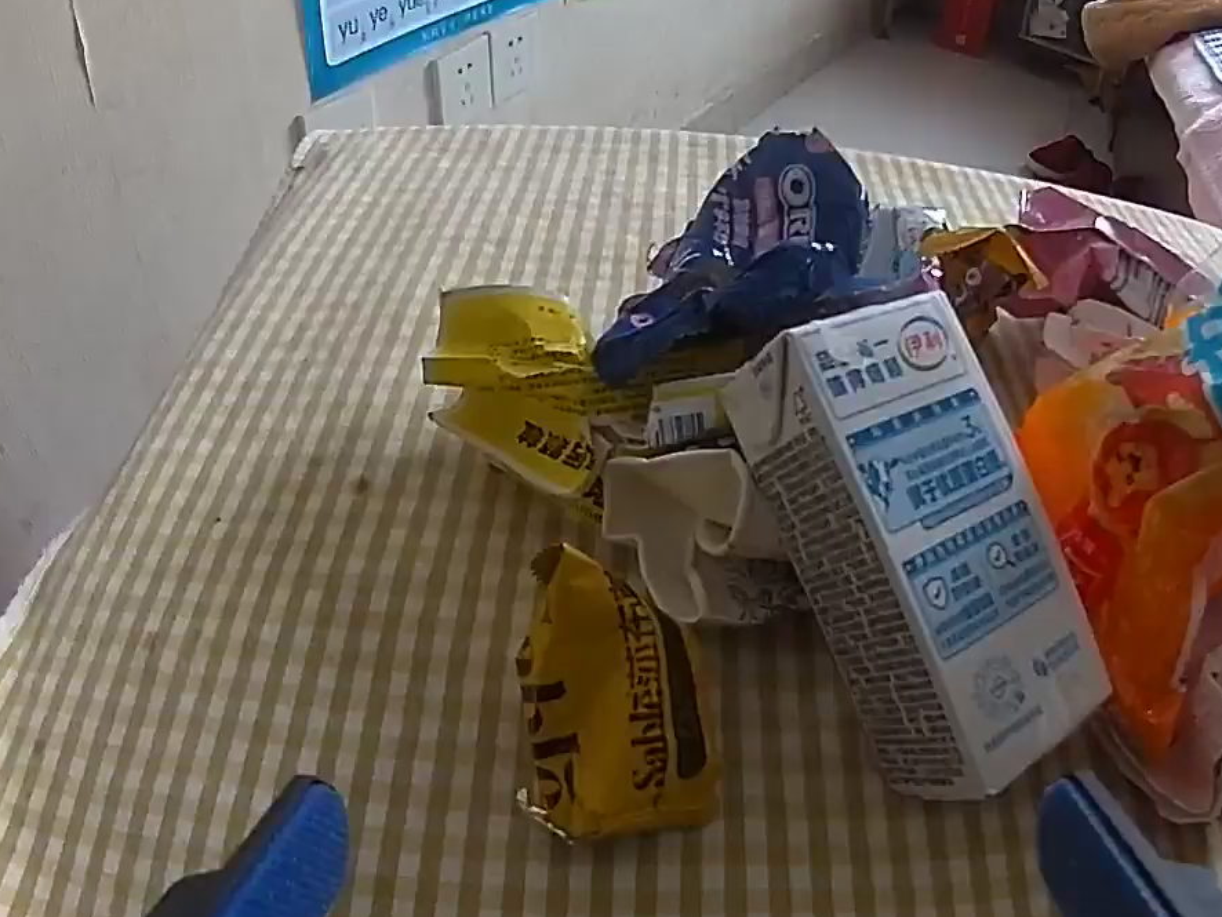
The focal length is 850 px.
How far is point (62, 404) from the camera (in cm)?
47.7
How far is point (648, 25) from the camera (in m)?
1.027
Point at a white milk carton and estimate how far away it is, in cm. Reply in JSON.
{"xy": [866, 421], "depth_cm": 17.8}
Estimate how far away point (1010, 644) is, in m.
0.181
